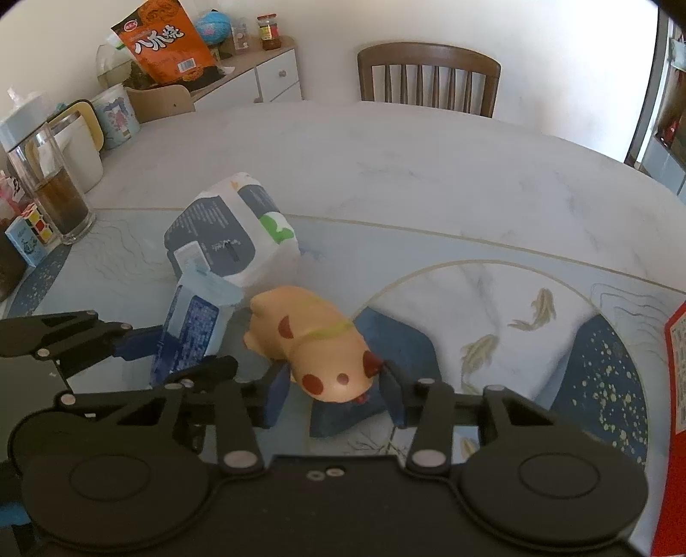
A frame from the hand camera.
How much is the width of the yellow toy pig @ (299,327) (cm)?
3.3 cm
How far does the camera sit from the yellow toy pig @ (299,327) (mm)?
137 mm
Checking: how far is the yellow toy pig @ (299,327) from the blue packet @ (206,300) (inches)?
2.6 in
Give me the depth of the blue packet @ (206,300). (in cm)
17.0 cm
